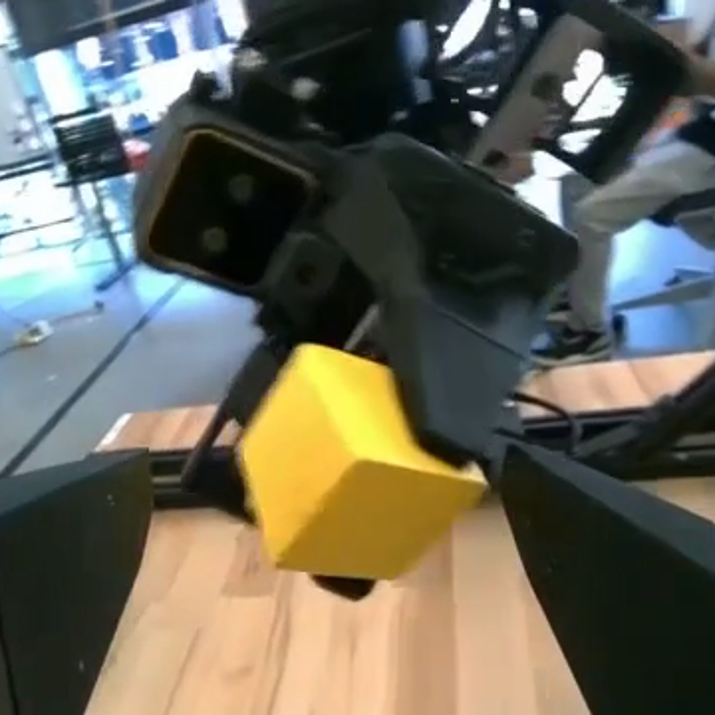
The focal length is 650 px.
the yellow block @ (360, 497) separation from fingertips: 0.8 cm
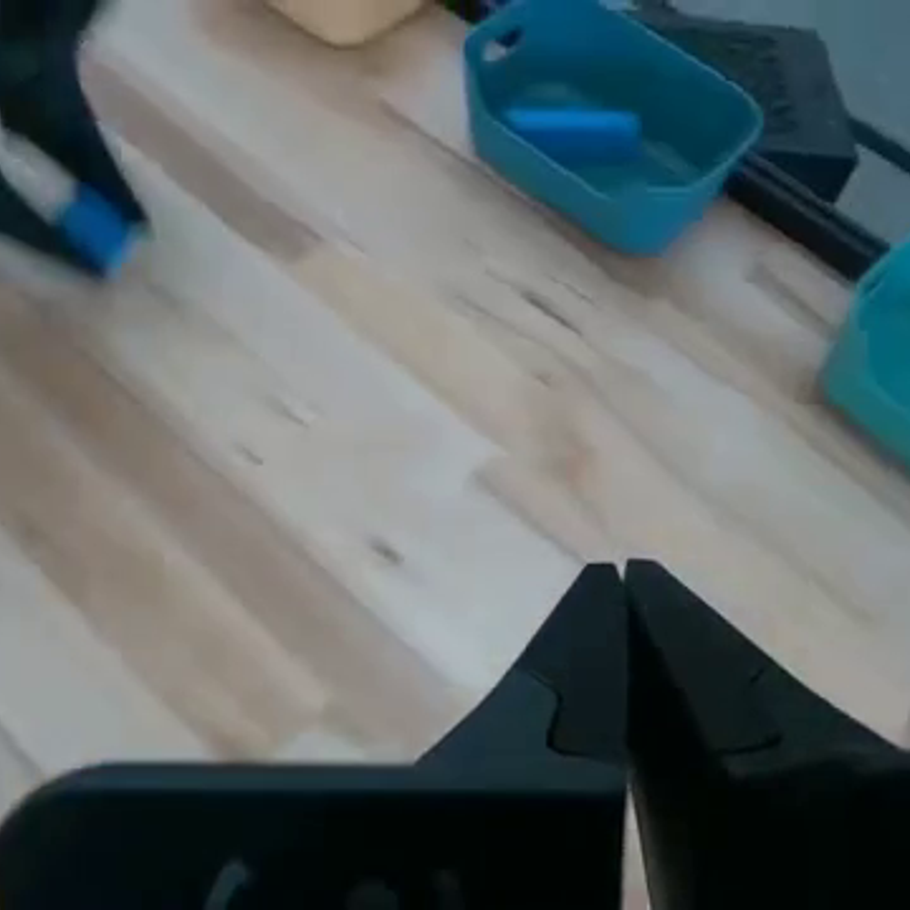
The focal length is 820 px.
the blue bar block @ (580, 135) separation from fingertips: 41.5 cm
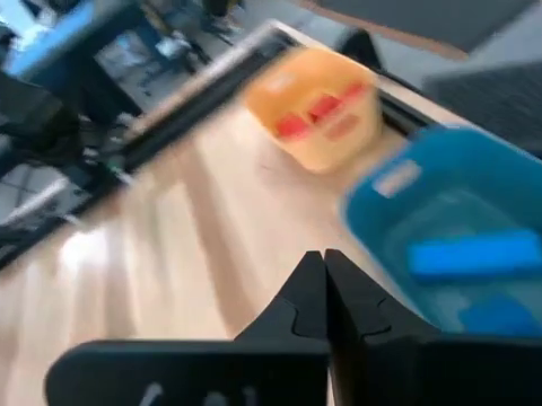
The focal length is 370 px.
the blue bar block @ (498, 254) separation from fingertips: 16.8 cm
